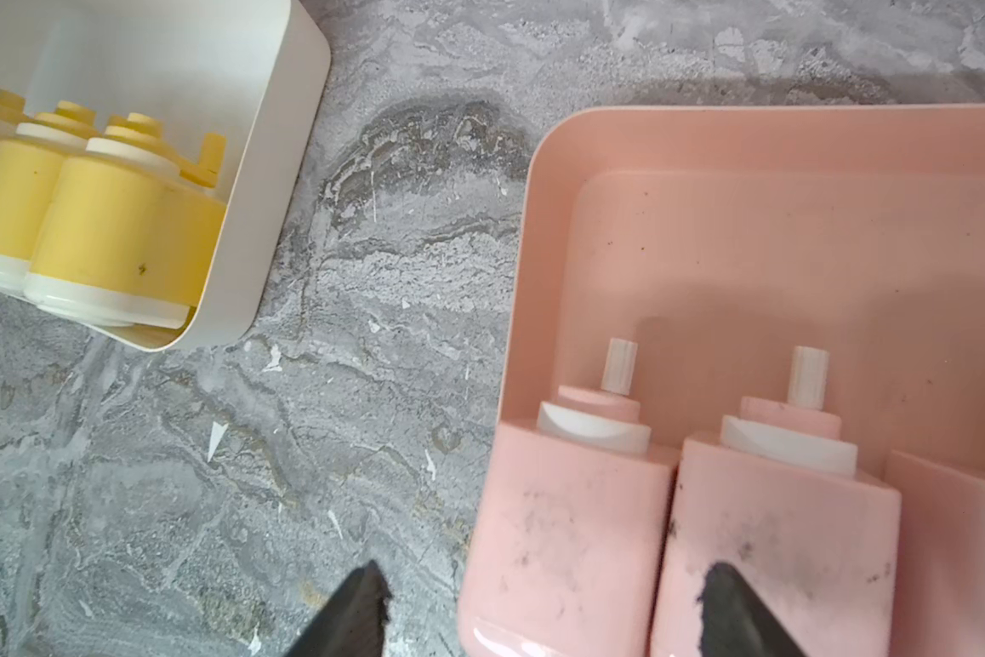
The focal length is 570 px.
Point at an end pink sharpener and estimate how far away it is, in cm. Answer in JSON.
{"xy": [558, 585], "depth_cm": 15.2}
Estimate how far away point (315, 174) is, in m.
0.308
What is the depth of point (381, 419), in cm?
26.9
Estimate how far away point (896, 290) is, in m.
0.212
